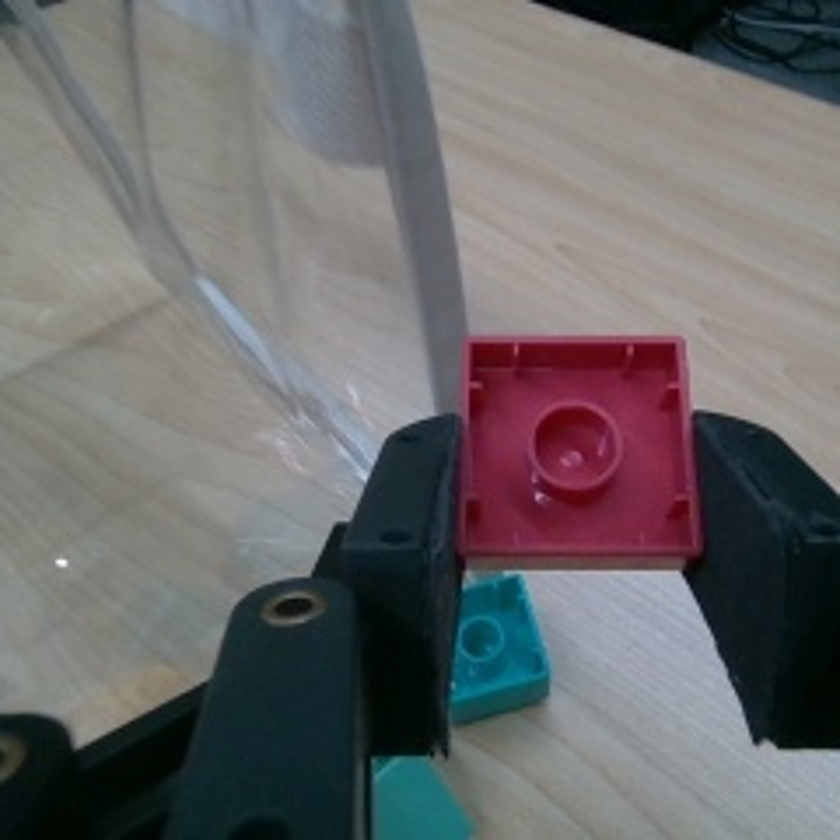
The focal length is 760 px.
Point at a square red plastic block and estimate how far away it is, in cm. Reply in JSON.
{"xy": [575, 404], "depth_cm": 9.8}
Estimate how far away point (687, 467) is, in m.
0.095
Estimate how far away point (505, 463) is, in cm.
9.9
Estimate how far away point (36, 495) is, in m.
0.270
